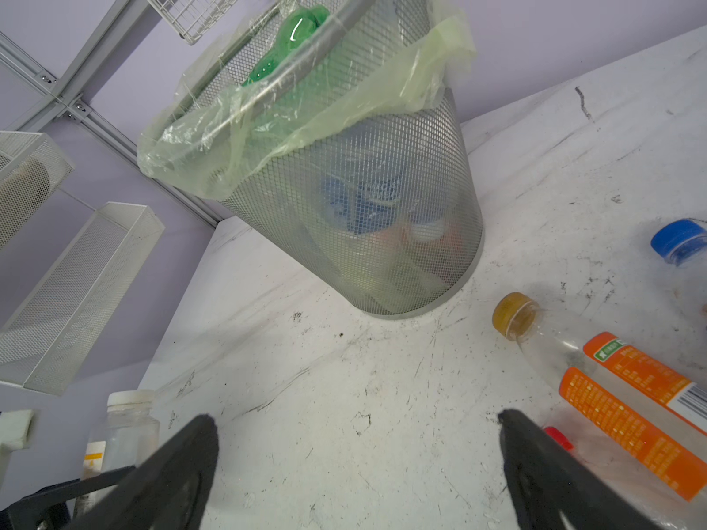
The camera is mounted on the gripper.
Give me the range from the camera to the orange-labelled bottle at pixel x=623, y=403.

~18.8cm.

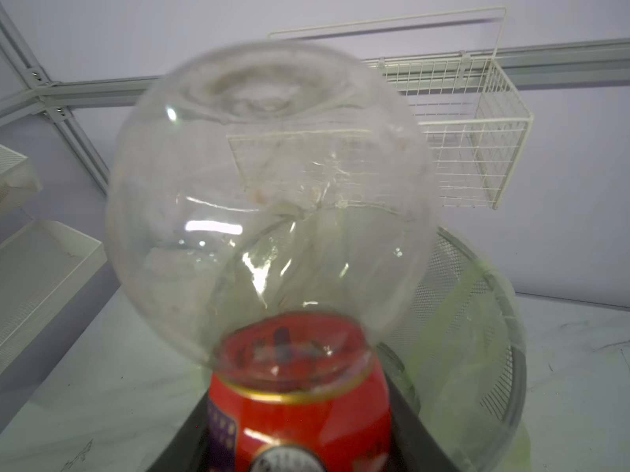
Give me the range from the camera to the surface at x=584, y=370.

~44.9cm.

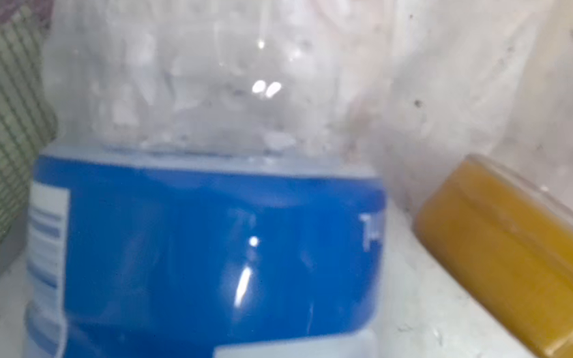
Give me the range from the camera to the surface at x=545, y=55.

~11.5cm.

